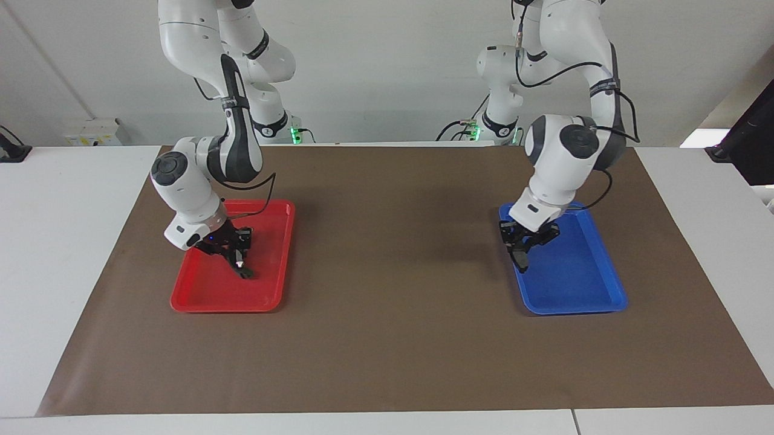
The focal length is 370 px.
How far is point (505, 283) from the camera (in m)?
0.965
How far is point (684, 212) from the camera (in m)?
1.118
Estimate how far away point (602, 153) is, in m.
0.707
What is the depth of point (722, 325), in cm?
91.4
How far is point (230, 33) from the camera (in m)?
0.968
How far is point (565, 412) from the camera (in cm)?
78.8
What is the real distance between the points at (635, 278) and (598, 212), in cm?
21.2
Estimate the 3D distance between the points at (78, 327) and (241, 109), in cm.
65.3
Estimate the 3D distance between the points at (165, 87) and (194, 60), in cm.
124.8
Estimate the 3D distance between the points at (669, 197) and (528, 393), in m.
0.796
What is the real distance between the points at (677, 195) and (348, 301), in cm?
106.5
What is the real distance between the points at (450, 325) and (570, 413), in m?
0.303
